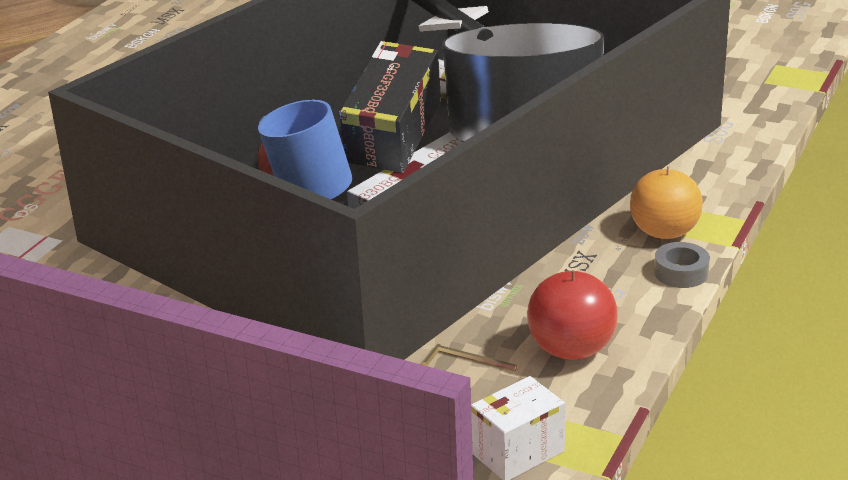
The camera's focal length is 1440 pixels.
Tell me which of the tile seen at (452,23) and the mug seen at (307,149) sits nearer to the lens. The mug
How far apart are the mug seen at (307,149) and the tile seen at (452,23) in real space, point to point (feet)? 1 foot
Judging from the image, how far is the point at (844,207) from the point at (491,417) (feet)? 6 feet
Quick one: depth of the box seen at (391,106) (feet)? 5 feet
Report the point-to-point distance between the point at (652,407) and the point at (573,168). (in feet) 1 foot
